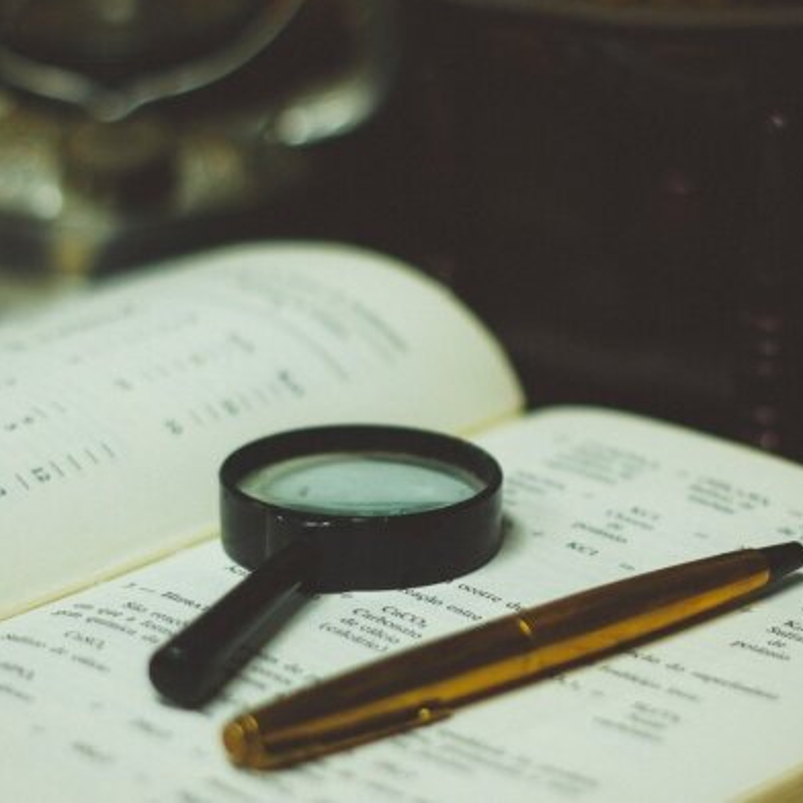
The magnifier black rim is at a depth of 609 mm.
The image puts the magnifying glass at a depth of 608 mm.
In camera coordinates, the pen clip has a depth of 545 mm.
